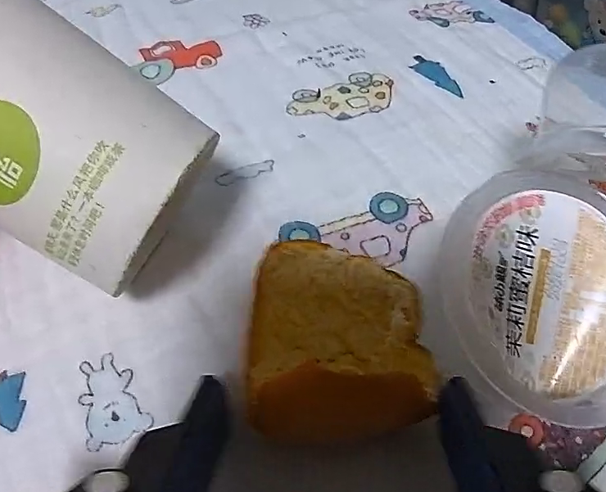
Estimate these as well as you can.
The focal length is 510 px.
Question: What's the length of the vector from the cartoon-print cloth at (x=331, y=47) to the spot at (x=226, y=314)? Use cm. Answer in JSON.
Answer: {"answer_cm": 14.4}

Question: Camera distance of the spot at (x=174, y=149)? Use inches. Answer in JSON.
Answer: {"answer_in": 4.4}

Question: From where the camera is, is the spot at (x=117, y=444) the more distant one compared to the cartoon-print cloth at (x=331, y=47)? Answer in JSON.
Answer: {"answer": false}

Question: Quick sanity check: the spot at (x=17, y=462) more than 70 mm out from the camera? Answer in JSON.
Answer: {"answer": true}

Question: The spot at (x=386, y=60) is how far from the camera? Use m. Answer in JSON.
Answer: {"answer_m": 0.220}

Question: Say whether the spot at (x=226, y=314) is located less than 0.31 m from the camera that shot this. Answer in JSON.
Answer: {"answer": true}

